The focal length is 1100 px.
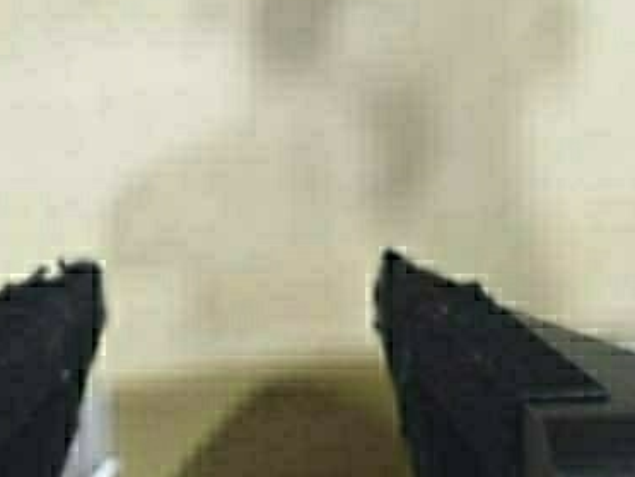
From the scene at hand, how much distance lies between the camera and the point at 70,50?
2.123 ft

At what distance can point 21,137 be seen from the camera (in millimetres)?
649

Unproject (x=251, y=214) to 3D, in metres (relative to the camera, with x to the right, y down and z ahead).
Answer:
(-0.036, -0.013, 0.610)

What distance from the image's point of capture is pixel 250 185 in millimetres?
611

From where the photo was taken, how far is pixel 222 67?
61.7 cm

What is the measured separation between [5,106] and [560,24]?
12.64 inches

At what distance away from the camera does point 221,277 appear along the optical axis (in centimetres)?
61.1

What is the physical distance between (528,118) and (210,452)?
1.446 feet

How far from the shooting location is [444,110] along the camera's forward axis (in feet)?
1.887

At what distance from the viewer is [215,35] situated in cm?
62.4

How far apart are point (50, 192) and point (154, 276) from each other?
8.3 centimetres

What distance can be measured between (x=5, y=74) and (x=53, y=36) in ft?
0.121

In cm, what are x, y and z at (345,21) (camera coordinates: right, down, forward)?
(1.5, -11.9, 60.4)

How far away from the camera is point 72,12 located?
2.142 feet

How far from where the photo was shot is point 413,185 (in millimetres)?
584

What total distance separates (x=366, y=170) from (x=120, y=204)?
145 mm

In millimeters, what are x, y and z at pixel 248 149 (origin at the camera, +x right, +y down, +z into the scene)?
(-37, -48, 599)

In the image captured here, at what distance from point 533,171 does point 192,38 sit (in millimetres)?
211
